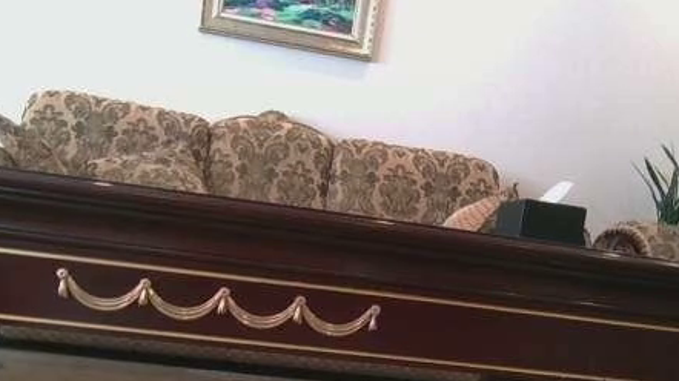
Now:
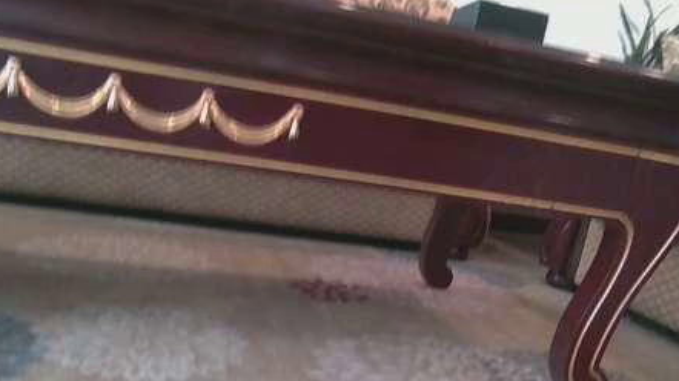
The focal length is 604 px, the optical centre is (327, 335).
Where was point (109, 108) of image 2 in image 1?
[219, 311]
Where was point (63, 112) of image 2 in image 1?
[182, 316]
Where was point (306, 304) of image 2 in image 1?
out of view
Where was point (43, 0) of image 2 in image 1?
[173, 233]
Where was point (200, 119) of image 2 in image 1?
[294, 316]
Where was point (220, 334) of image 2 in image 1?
out of view
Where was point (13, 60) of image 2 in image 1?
[145, 279]
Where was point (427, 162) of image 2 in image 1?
[488, 345]
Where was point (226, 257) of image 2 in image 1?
out of view
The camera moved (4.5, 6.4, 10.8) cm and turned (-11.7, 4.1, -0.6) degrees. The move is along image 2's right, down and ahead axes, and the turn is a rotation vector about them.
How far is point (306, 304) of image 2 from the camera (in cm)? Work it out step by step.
Same point in image 1: out of view, so can't triangulate
Estimated depth ≈ 130.5 cm
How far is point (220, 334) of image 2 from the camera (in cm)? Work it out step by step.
Same point in image 1: out of view, so can't triangulate
Estimated depth ≈ 105.1 cm
